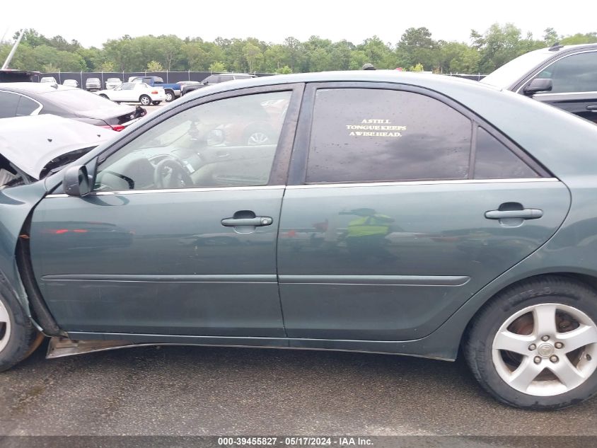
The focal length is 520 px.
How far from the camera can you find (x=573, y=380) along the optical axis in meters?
2.51

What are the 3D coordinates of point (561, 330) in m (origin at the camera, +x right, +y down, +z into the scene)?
(1.31, 0.53, 2.56)

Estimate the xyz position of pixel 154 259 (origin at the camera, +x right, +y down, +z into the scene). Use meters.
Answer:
(-0.72, 0.18, 2.59)

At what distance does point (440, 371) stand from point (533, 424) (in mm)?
587

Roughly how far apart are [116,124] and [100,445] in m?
5.46

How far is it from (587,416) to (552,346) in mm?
398

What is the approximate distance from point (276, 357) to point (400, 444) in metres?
1.00

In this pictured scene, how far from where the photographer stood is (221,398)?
8.89 feet

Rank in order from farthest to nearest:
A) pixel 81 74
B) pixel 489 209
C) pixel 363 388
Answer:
pixel 81 74, pixel 363 388, pixel 489 209

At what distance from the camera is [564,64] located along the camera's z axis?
617cm

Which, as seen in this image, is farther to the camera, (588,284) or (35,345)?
(35,345)

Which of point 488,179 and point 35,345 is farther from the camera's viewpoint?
point 35,345

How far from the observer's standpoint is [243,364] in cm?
304

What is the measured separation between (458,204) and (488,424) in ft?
3.51

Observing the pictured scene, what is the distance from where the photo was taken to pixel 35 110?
6756 mm

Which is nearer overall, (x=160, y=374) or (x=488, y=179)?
(x=488, y=179)

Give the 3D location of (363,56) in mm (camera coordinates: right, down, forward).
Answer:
(4076, -10438, 32091)

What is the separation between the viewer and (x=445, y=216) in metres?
2.37

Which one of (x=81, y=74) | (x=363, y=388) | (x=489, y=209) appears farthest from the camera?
(x=81, y=74)

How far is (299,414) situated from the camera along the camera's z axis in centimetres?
256

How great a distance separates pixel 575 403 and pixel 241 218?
188 cm

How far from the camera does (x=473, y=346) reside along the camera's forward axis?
8.35 ft

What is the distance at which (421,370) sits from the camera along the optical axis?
9.74 feet
